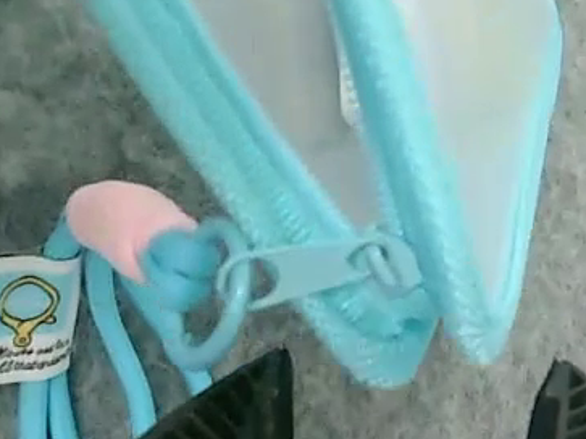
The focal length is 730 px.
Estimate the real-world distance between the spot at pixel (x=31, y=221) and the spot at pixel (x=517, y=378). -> Around 15.0 cm.
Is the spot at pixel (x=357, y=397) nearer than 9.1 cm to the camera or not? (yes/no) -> No.
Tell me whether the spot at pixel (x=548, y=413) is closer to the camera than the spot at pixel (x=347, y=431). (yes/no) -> Yes.
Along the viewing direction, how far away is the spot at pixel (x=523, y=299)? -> I'd estimate 23.2 cm.
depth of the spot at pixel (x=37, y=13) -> Estimated at 18.4 cm.
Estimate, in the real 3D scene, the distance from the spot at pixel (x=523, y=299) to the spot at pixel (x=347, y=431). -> roughly 7.7 cm
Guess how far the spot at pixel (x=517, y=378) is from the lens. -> Roughly 22.5 cm from the viewpoint.
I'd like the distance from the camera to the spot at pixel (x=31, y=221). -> I'd estimate 17.3 cm.
